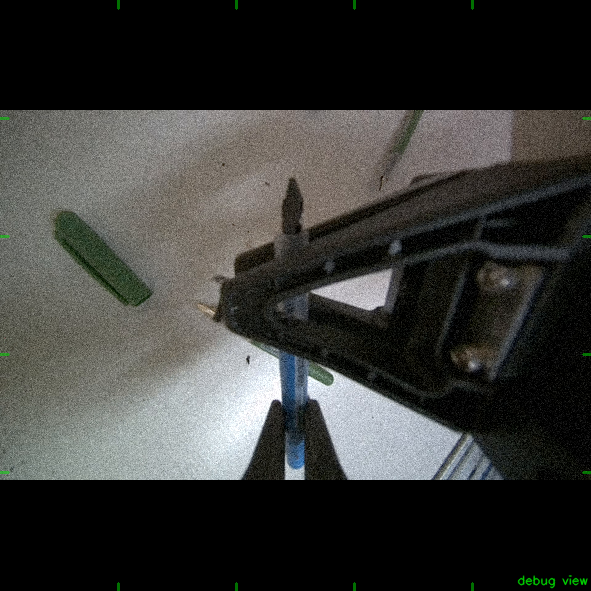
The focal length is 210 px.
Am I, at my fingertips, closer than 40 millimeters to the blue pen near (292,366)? Yes.
